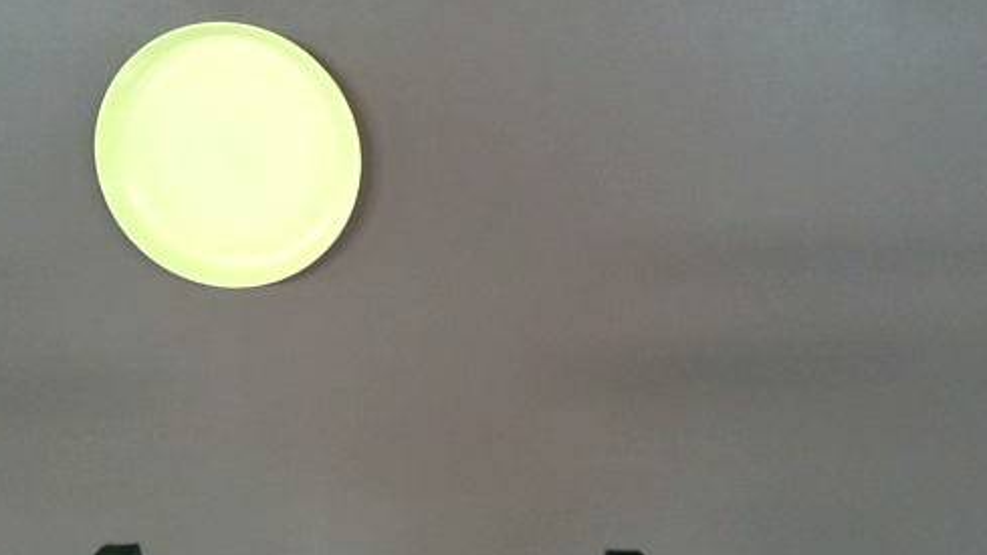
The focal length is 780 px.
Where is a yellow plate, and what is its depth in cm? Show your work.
Pixel: (229, 156)
Opposite edges: (95, 155), (362, 155)
Size in the image = 362 - 95 = 267 px
Actual size ≈ 18.6 cm
Distance = focal length * actual size / size in the image = 780 * 18.6 / 267 = 54.3 cm
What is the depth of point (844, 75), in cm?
55.4
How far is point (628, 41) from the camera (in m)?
0.55
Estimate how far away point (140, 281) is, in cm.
58.5
